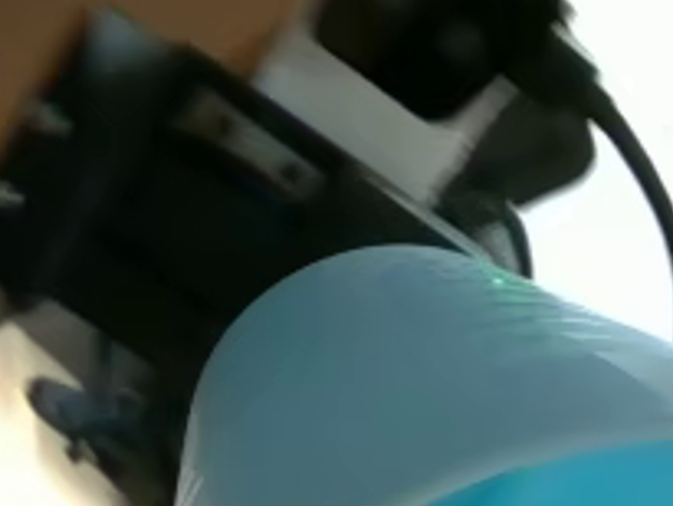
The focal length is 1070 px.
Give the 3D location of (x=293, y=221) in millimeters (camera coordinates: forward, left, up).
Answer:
(258, 11, 7)

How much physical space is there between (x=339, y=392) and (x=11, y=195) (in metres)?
0.15

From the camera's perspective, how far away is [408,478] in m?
0.07

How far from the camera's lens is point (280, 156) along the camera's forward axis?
254 mm

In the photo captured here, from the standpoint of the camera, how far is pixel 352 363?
0.10m

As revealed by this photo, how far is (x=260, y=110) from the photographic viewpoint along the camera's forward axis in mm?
251

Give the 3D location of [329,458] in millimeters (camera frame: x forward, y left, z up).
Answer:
(84, 1, -16)

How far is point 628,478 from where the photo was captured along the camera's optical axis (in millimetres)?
131

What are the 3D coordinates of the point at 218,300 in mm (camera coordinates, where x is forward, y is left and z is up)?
(257, 29, -12)

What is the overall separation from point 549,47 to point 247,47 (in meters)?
0.60

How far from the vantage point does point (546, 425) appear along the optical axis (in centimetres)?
7.5

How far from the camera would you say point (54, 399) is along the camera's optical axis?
2.62m

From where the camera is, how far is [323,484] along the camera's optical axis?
0.08 meters

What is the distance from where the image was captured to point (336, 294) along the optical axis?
12.8 centimetres

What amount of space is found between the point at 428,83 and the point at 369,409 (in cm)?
16.9

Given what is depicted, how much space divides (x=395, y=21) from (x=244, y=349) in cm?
12.9
